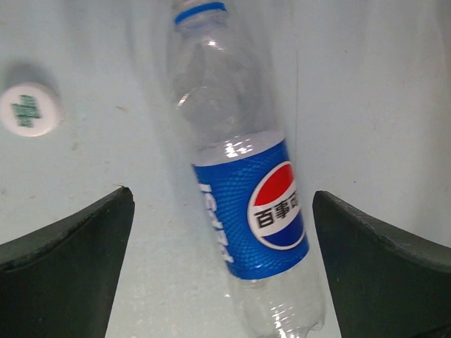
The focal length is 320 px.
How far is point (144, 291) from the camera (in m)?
0.237
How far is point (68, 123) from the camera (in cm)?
19.3
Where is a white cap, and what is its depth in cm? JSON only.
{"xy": [29, 108], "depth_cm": 17.8}
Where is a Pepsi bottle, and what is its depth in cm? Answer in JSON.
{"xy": [266, 283], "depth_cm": 19.3}
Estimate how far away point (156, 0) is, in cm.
18.7
